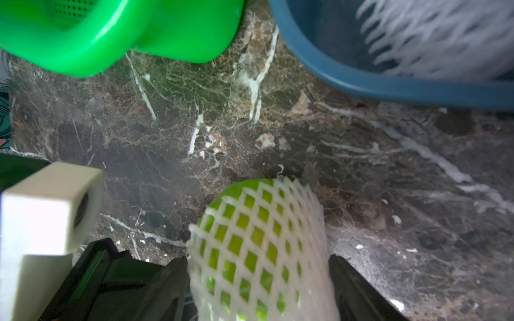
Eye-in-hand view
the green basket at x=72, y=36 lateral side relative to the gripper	left
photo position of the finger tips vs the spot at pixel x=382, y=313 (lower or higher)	higher
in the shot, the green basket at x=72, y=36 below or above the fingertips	above
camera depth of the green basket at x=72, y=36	0.066 m
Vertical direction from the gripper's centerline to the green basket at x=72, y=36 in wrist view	up
